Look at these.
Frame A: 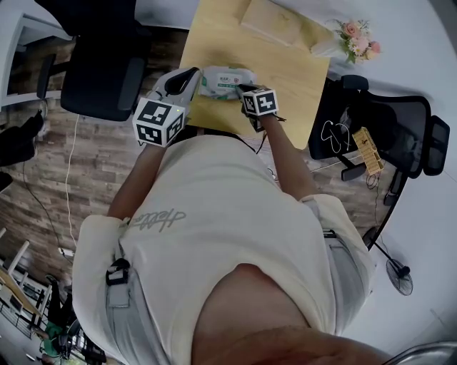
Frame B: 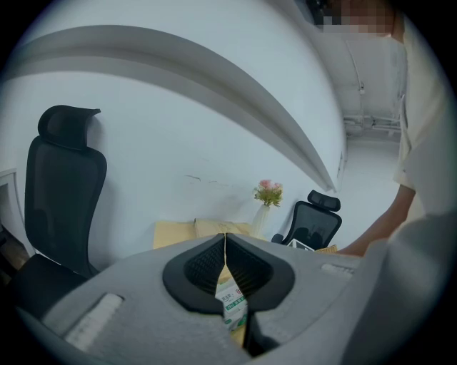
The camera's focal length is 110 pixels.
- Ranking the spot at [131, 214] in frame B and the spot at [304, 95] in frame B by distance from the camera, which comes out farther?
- The spot at [304, 95] in frame B
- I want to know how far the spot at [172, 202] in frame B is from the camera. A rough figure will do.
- 488 mm
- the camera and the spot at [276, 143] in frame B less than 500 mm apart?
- No
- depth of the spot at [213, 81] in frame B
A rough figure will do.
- 431 mm
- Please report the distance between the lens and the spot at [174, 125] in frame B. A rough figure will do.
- 417 mm
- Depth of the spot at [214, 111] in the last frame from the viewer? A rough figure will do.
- 483 mm
